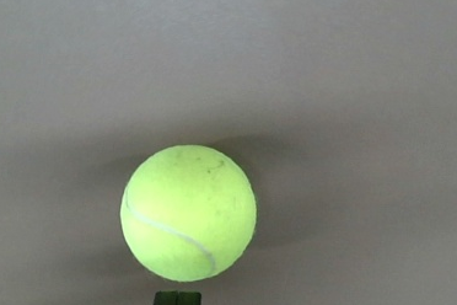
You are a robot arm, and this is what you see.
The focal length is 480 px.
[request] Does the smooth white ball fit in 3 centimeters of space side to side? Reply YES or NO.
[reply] not in frame
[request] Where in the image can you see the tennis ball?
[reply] x=187, y=213
